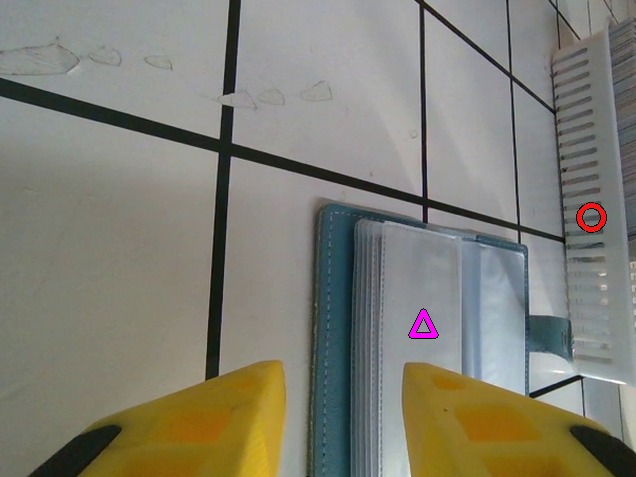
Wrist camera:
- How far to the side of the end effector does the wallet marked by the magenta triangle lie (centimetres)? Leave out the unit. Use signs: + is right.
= 3.1
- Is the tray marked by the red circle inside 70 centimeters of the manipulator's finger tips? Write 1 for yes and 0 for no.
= 1
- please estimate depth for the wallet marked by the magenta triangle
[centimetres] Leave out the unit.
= 15.7
